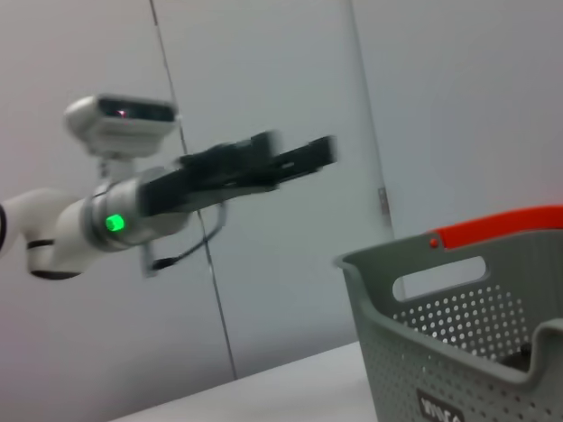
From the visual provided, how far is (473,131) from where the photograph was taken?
72.2cm

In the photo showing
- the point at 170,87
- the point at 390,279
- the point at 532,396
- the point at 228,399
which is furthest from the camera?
the point at 170,87

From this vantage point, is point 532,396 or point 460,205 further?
point 460,205

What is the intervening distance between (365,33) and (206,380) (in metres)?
0.595

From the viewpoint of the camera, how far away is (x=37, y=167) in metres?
0.801

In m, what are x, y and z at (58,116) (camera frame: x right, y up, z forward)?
(-0.323, 0.136, 0.801)

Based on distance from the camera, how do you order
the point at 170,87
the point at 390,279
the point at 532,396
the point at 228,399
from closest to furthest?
the point at 532,396, the point at 390,279, the point at 228,399, the point at 170,87

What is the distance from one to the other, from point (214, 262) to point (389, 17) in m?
0.448

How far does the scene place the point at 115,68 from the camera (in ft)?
2.656

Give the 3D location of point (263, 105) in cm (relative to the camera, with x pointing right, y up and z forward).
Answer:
(-2.7, 16.5, 85.2)

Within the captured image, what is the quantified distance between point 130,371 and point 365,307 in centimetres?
52.6

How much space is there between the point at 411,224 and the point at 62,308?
54.2cm

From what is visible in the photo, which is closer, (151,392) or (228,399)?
(228,399)

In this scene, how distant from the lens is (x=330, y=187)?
87.9cm

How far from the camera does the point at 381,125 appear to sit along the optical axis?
0.855 m

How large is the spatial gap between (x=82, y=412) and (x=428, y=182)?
0.622 m

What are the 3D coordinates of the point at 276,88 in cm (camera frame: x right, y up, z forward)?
(-0.8, 19.1, 85.3)

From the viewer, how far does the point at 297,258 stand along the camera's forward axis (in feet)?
2.885

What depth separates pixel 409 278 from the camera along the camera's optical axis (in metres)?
0.893

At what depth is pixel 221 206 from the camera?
0.852m

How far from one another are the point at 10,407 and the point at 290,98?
0.627 m

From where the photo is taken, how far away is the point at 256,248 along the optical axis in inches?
34.14
